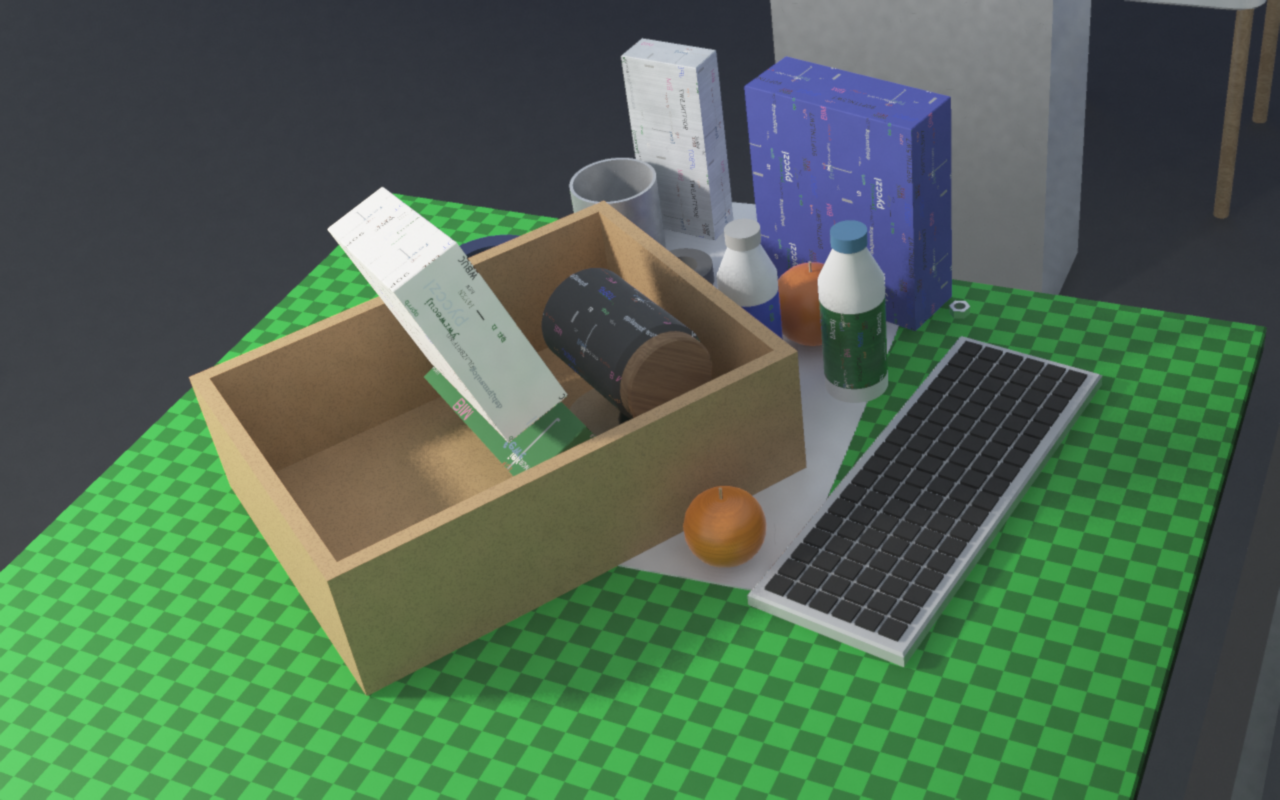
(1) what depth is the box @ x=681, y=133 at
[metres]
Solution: ~1.53 meters
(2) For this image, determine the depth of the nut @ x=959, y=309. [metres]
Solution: ~1.44 meters
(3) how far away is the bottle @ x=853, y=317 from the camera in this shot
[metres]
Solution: ~1.31 meters
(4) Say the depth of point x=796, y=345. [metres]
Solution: ~1.44 meters
